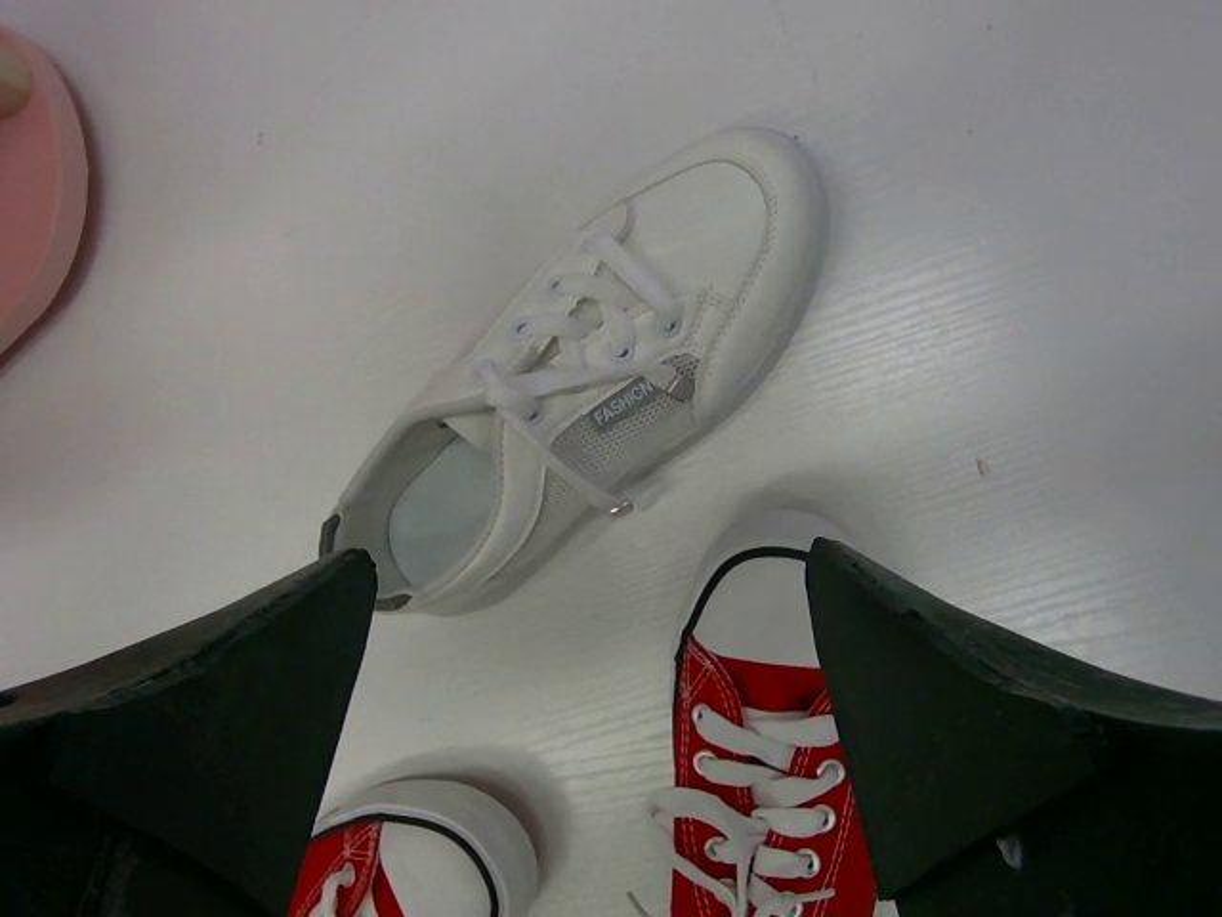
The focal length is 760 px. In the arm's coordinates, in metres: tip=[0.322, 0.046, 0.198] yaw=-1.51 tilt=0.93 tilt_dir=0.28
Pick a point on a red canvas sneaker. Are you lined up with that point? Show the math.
Red canvas sneaker: pixel (757, 816)
Where the gripper would land if lowered vertically: (722, 519)
Offset right in the picture ~ 0.018 m
Offset up in the picture ~ -0.102 m
Picture right, in the arm's axes = (cos(yaw), sin(yaw)) = (cos(-1.51), sin(-1.51)) = (0.061, -0.998)
Picture up, in the arm's axes = (-sin(yaw), cos(yaw)) = (0.998, 0.061)
Move = offset right * picture right + offset up * picture up = 0.018 * (0.061, -0.998) + (-0.102) * (0.998, 0.061) = (-0.101, -0.024) m
New position = tip + move = (0.322, 0.046) + (-0.101, -0.024) = (0.221, 0.022) m
Distance to move = sqrt((-0.101)**2 + (-0.024)**2) = 0.104 m
Lined up (within 0.02 m)? 0.104 >= 0.02, so no
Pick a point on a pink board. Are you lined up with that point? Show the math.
Pink board: pixel (44, 170)
Where the gripper would land if lowered vertically: (722, 519)
Offset right in the picture ~ -0.329 m
Offset up in the picture ~ 0.177 m
Picture right, in the arm's axes = (cos(yaw), sin(yaw)) = (cos(-1.51), sin(-1.51)) = (0.061, -0.998)
Picture up, in the arm's axes = (-sin(yaw), cos(yaw)) = (0.998, 0.061)
Move = offset right * picture right + offset up * picture up = -0.329 * (0.061, -0.998) + 0.177 * (0.998, 0.061) = (0.157, 0.339) m
New position = tip + move = (0.322, 0.046) + (0.157, 0.339) = (0.479, 0.385) m
Distance to move = sqrt(0.157**2 + 0.339**2) = 0.374 m
Lined up (within 0.02 m)? 0.374 >= 0.02, so no
